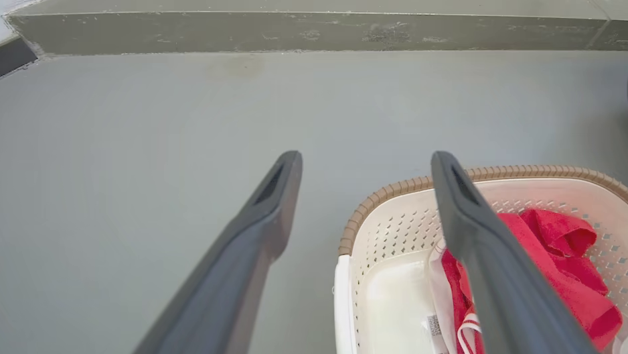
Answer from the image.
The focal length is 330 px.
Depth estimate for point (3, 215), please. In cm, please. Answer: 42.8 cm
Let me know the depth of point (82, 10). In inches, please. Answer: 19.9 in
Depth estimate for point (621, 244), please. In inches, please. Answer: 10.8 in
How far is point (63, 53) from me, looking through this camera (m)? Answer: 0.559 m
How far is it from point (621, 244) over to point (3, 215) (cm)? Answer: 68.2 cm
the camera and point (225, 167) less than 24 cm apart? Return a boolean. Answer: false
